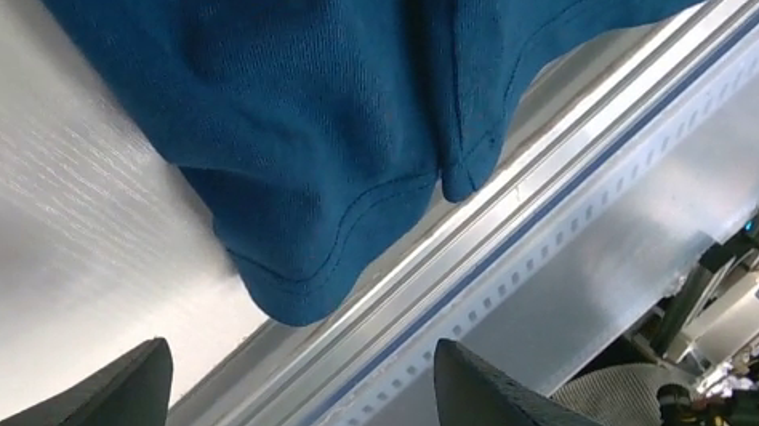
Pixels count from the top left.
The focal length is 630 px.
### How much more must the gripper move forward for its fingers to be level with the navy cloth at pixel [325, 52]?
3.2 centimetres

